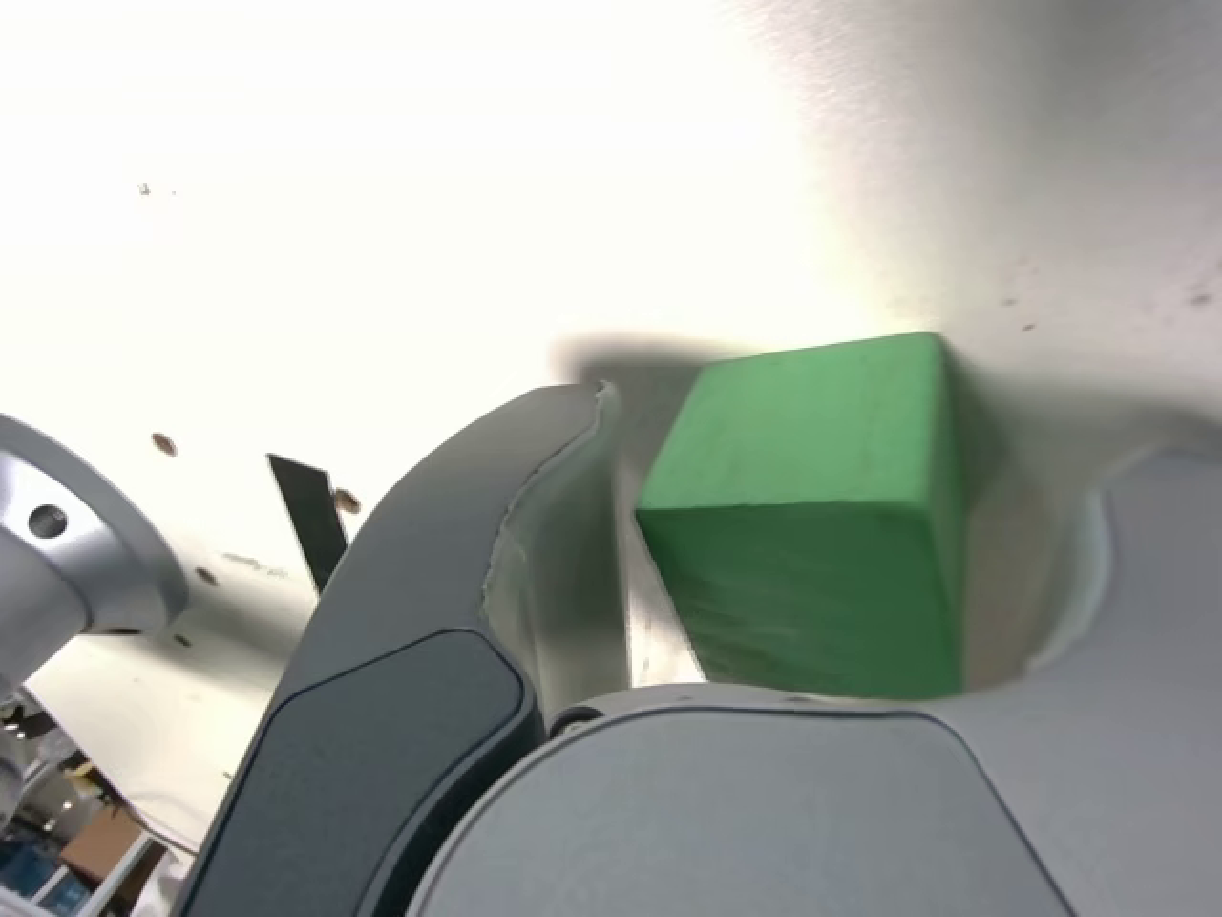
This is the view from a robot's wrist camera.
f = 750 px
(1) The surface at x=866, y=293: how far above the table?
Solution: about 0.0 inches
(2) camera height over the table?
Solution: about 4.4 inches
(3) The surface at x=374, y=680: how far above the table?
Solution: about 3.3 inches
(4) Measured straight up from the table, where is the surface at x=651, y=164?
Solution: about 0.0 inches
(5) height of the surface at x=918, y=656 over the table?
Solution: about 1.6 inches
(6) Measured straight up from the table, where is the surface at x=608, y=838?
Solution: about 3.6 inches
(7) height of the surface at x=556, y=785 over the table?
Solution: about 3.5 inches
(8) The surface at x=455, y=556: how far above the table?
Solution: about 2.6 inches
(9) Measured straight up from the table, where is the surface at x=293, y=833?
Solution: about 3.8 inches
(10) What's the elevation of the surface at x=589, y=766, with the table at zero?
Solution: about 3.4 inches
